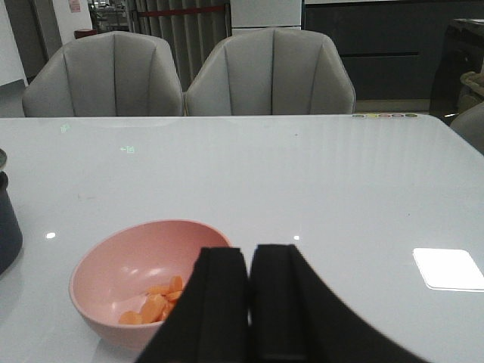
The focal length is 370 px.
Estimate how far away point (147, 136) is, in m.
0.777
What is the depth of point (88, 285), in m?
0.334
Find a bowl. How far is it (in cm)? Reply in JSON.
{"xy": [140, 257], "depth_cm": 37.8}
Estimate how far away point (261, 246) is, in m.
0.114
